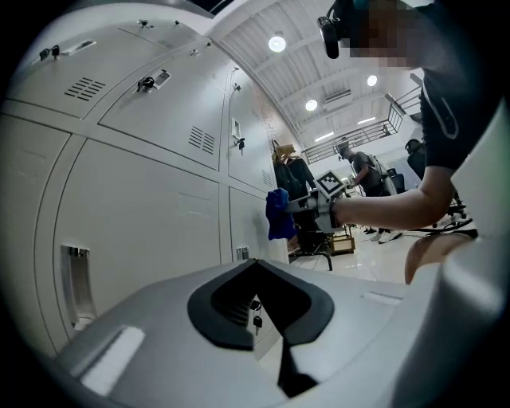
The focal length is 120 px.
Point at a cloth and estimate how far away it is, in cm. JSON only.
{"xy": [280, 221], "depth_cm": 33.6}
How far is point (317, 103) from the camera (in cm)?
336.9
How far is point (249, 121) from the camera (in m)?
0.53
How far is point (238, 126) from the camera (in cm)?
42.1
